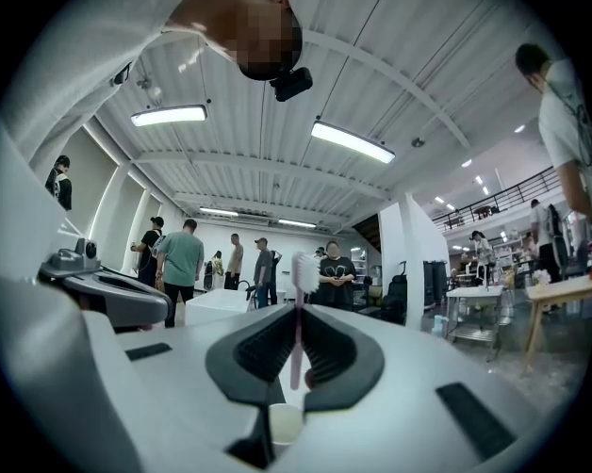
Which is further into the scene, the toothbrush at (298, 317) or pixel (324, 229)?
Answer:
pixel (324, 229)
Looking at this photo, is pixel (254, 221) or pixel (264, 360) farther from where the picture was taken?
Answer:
pixel (254, 221)
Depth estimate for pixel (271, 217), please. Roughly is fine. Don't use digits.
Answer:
four thousand four hundred millimetres
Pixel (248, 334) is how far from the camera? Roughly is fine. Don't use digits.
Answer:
sixty-two millimetres
